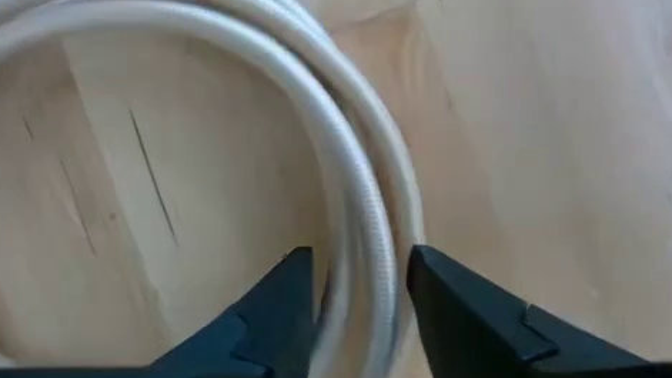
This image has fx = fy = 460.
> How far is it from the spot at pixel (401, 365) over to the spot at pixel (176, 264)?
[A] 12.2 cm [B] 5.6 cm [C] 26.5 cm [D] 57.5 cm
[B]
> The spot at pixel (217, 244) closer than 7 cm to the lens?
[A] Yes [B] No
[B]
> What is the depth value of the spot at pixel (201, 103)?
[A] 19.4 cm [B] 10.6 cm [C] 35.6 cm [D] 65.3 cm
[B]
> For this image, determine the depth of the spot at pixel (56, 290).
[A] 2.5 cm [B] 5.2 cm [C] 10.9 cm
[C]
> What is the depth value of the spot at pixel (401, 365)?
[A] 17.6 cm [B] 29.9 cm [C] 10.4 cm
[C]
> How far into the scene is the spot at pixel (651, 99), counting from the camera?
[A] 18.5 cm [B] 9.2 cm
[B]
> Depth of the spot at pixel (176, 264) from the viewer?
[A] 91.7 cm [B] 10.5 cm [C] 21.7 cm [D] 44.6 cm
[B]
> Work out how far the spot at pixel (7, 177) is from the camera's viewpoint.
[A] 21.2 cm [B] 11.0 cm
[B]
